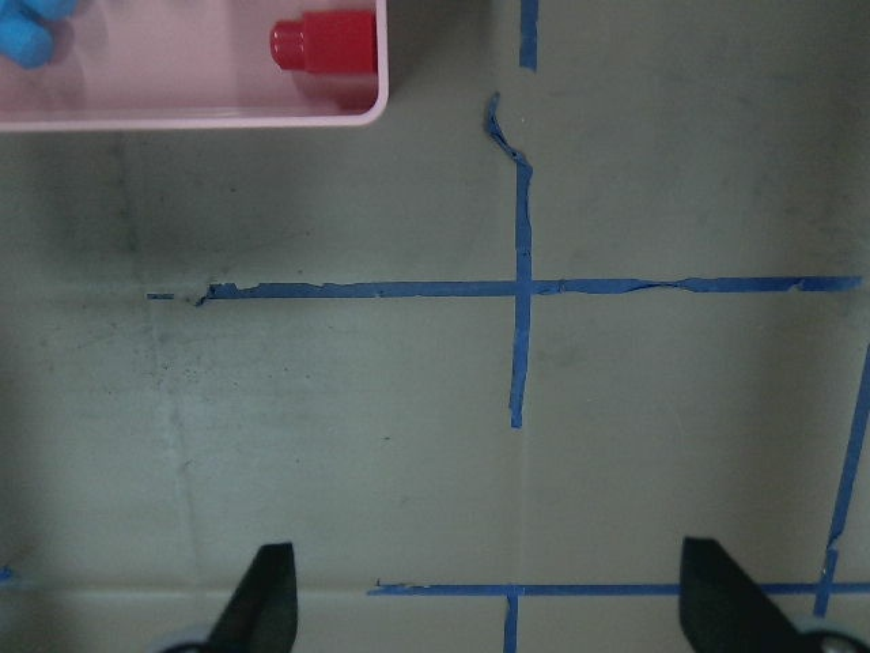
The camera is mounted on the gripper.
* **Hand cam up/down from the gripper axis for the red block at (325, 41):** up
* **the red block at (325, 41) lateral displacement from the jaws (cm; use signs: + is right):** -7.4
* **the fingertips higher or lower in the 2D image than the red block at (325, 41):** lower
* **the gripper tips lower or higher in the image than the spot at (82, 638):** higher
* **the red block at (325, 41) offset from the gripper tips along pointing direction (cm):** 21.1
